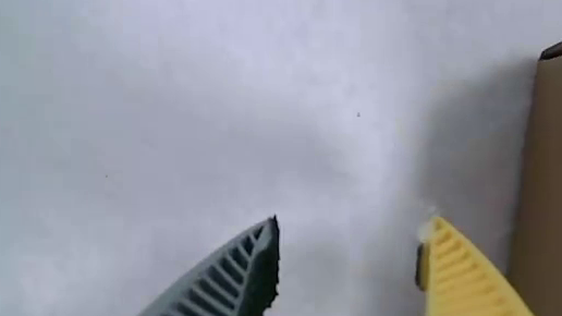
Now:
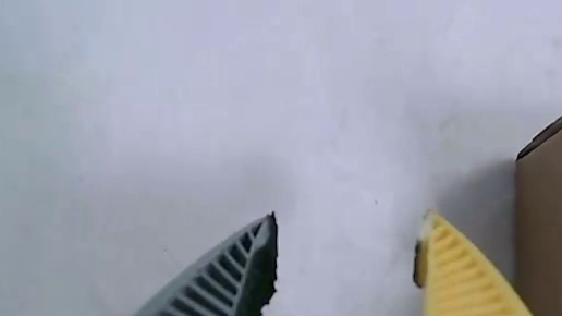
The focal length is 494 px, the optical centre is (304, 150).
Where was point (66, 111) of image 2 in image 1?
out of view
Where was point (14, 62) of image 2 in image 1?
out of view
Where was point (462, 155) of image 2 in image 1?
[471, 53]
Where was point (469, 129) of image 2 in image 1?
[485, 18]
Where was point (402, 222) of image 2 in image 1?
[390, 138]
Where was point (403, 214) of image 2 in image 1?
[392, 128]
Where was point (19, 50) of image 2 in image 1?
out of view
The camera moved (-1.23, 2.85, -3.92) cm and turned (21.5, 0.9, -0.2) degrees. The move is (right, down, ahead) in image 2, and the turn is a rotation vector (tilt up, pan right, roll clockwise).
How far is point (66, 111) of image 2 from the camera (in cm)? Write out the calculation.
In image 1: out of view, so can't triangulate
Depth ≈ 19.9 cm
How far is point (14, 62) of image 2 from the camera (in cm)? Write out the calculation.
In image 1: out of view, so can't triangulate
Depth ≈ 20.4 cm
